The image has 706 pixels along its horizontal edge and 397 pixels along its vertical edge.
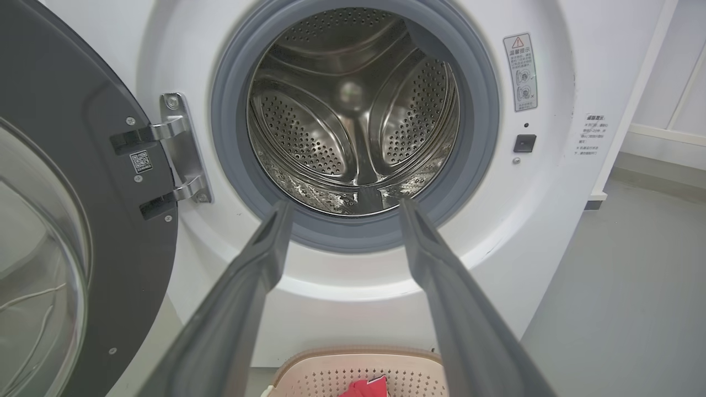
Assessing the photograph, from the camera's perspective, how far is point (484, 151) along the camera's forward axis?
0.329 metres

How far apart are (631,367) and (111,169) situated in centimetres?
93.9

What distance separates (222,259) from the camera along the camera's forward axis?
0.394 m

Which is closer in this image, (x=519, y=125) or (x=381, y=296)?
(x=519, y=125)

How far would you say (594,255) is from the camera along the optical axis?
811 millimetres

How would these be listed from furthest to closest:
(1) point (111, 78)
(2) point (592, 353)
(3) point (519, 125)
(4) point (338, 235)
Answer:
(2) point (592, 353), (4) point (338, 235), (3) point (519, 125), (1) point (111, 78)

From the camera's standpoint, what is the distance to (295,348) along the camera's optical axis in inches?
19.57

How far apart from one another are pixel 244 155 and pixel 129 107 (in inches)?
5.12

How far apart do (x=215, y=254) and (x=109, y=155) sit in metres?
0.193

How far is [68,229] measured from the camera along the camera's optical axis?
0.760 ft

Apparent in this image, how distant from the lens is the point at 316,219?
44.2cm

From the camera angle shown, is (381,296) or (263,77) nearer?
(381,296)

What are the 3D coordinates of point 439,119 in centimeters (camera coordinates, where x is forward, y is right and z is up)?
(70.9, 23.3, 18.7)

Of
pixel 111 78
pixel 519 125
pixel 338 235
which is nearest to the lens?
pixel 111 78

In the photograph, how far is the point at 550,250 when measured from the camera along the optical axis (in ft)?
1.242

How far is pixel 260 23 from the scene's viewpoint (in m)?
0.270

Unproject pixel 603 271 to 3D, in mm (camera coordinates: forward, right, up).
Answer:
(751, 736, -234)

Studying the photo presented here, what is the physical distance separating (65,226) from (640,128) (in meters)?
2.008

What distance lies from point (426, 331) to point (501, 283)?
154 millimetres

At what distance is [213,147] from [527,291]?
50.4 centimetres

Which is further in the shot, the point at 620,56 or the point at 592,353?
the point at 592,353

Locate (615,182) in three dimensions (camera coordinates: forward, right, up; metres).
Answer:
(1.200, 1.229, 0.038)

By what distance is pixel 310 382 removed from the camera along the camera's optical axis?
0.459 m
